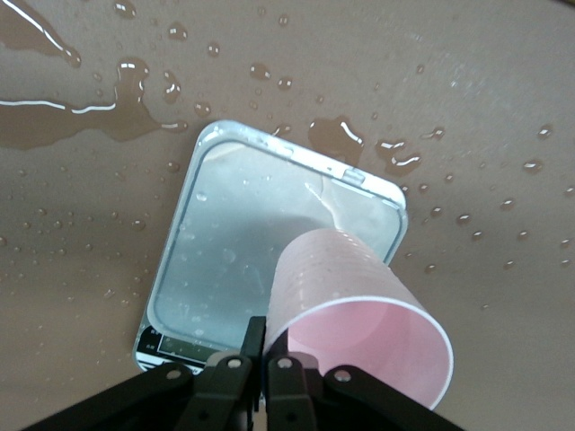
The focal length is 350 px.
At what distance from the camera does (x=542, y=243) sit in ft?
0.927

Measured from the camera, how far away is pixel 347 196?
21.5 cm

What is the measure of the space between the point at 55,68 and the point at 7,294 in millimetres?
171

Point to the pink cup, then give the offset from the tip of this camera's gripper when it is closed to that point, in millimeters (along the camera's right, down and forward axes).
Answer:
(359,314), offset (50, -8, 34)

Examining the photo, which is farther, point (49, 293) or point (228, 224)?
point (49, 293)

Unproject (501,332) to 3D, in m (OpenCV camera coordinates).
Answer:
(0.189, 0.101, 0.309)

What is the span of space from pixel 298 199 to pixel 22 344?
25.3 cm

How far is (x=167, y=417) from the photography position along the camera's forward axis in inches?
4.24

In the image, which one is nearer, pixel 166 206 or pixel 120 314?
pixel 166 206

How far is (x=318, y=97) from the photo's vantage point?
0.232 metres

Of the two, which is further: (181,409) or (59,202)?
(59,202)

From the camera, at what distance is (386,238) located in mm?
224

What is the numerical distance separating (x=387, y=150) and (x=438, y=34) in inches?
3.15

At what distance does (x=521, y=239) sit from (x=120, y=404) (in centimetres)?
30.0

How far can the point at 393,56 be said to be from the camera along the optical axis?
0.746 feet

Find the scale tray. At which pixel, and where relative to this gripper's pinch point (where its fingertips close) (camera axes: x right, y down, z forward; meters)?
(243, 233), offset (-0.019, -0.053, 0.054)

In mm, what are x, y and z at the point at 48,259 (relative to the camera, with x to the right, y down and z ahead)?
(-179, 30, 255)

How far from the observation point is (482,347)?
1.026ft

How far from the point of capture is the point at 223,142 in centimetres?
20.1
